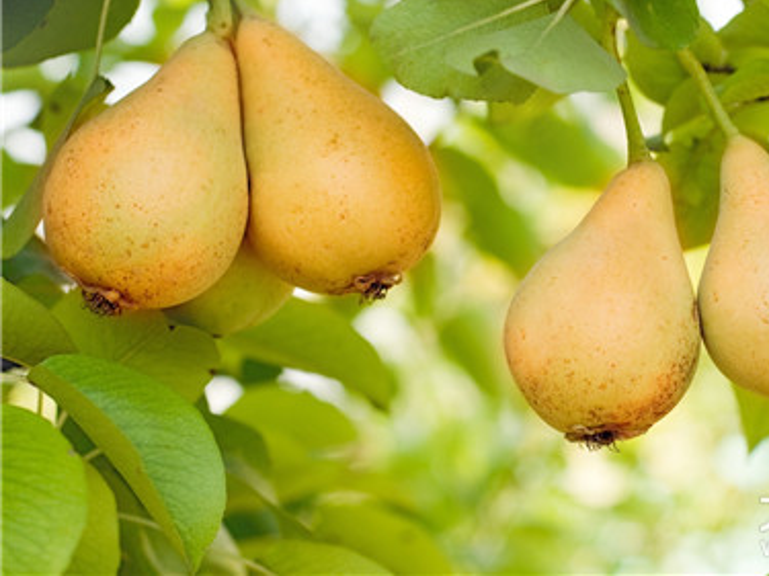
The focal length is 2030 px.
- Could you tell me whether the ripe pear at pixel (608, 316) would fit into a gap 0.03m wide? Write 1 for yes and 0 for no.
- 0
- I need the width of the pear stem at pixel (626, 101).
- 0.004m.
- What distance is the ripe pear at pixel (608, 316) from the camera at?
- 0.597m.
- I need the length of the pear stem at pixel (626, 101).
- 0.050m.
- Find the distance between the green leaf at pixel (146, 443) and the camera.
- 0.597m.
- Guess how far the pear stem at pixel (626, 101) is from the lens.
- 0.658m.
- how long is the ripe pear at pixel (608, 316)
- 0.086m.
